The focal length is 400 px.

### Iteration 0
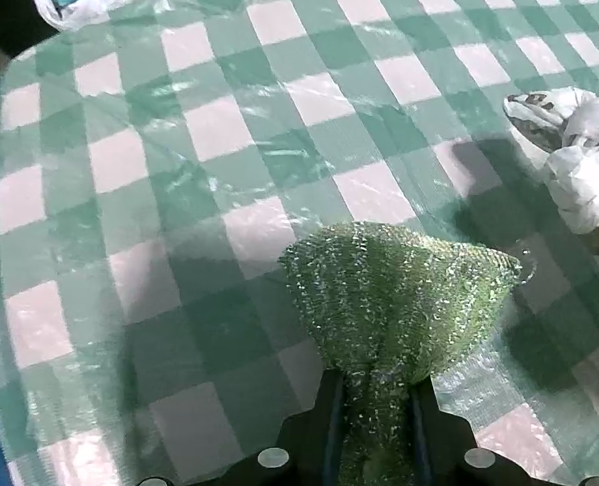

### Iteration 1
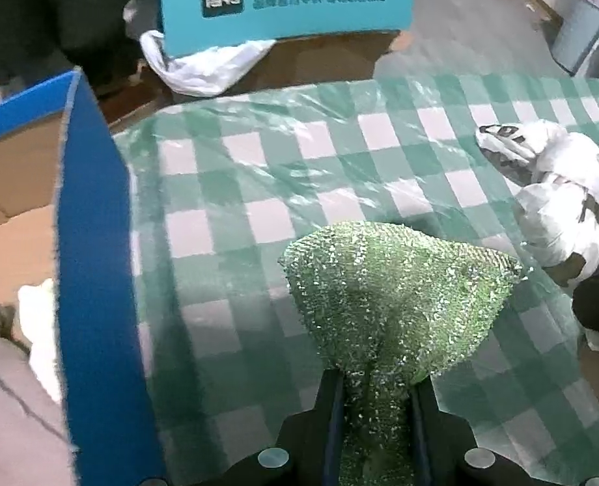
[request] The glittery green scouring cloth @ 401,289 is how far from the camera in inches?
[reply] around 4.7 inches
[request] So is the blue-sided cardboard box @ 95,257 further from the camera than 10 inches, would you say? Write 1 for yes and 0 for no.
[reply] 0
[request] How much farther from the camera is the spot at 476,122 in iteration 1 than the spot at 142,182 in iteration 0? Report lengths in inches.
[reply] 6.5 inches
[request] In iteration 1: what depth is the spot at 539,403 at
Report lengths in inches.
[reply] around 8.9 inches
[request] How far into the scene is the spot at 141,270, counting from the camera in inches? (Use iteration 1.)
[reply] around 10.2 inches
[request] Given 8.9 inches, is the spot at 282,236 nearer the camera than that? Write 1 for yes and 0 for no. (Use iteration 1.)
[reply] 0
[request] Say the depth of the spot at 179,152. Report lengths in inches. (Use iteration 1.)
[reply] around 11.9 inches
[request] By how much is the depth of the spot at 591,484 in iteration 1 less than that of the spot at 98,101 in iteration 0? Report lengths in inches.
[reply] 6.0 inches
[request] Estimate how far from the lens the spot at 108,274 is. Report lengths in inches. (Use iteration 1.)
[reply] around 8.2 inches
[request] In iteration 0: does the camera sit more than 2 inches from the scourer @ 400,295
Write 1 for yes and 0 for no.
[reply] 1
